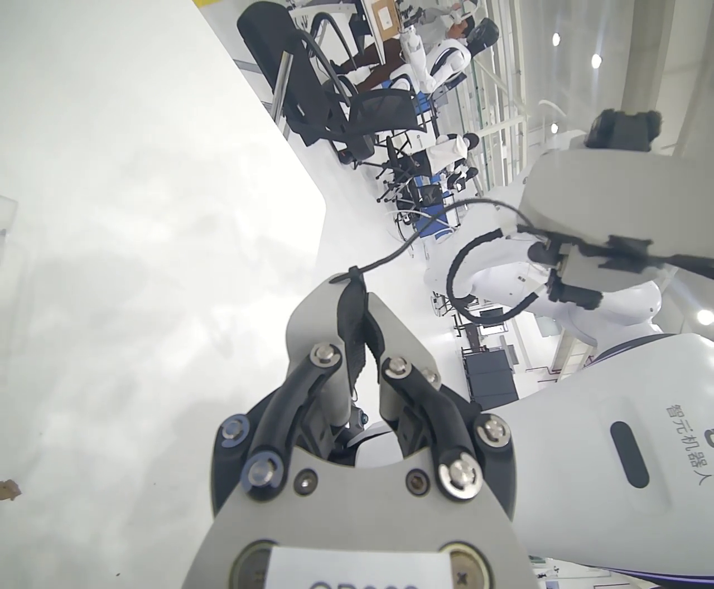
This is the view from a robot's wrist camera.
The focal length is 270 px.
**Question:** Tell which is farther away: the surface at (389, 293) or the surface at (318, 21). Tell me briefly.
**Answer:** The surface at (389, 293) is more distant.

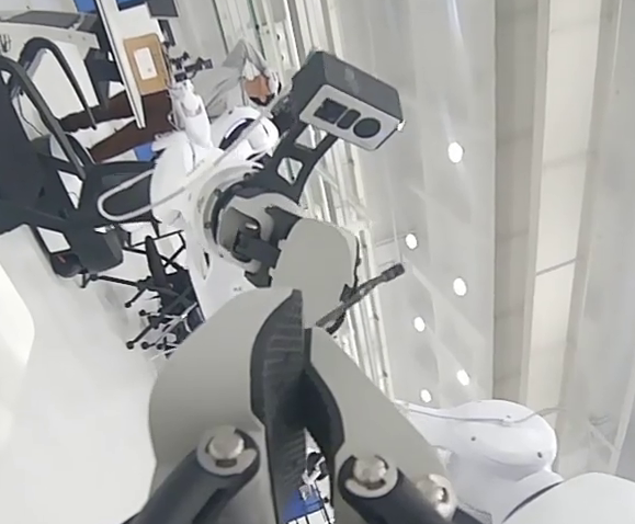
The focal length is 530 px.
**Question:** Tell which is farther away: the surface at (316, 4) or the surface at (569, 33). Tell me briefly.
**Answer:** The surface at (316, 4) is more distant.

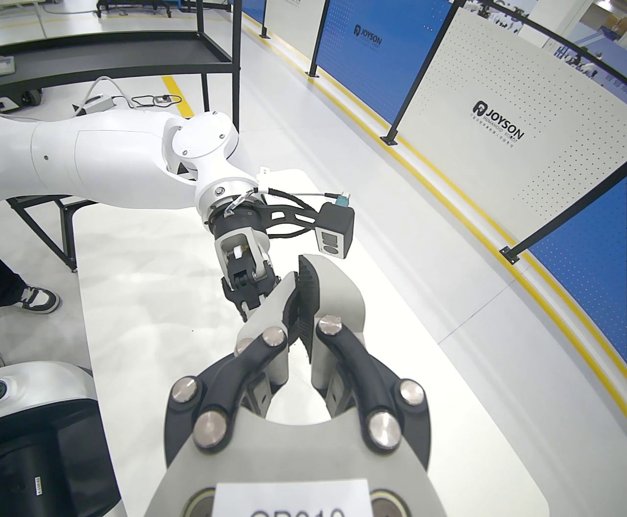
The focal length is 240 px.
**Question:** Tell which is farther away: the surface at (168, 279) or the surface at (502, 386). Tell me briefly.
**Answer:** The surface at (502, 386) is more distant.

